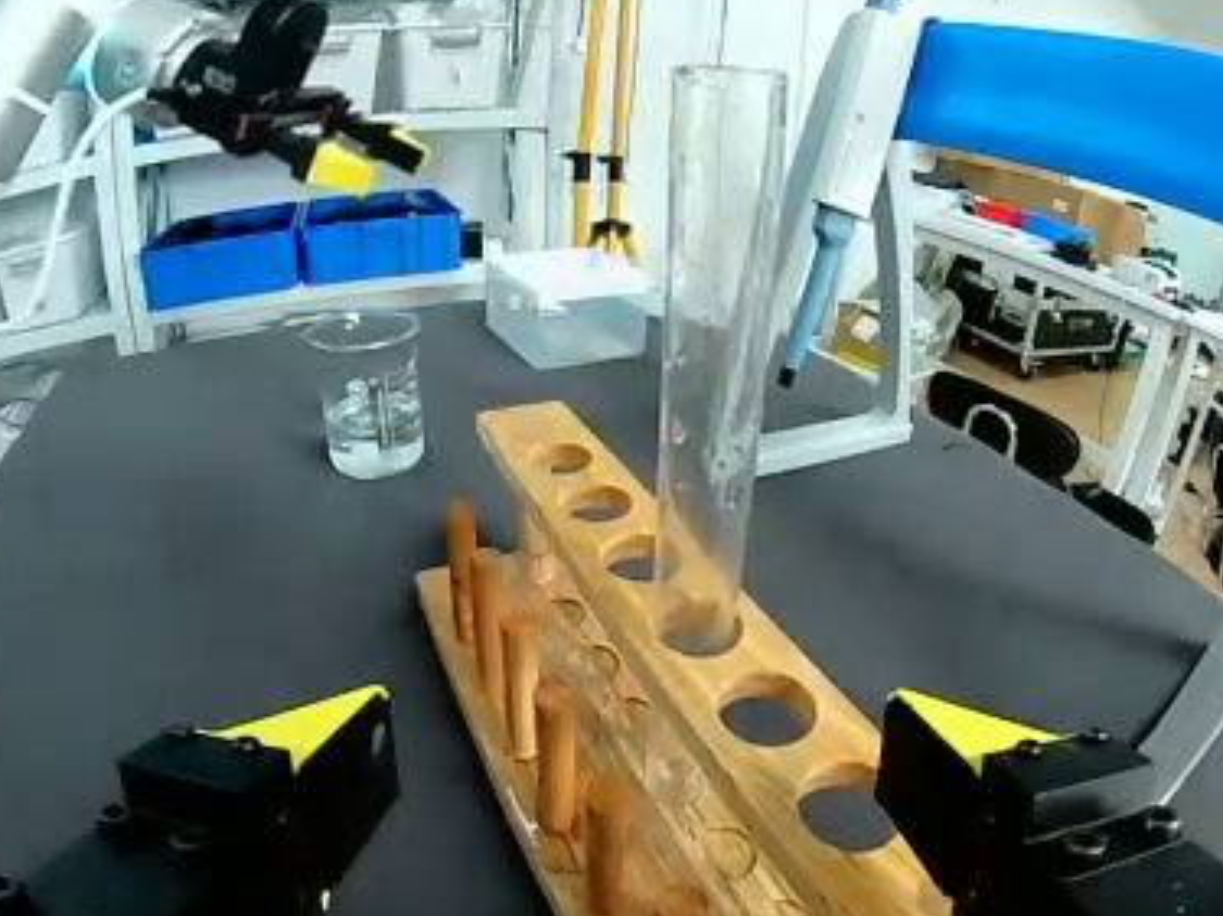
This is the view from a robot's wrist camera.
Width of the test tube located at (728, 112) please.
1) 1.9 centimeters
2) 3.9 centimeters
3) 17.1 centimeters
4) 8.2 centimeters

1

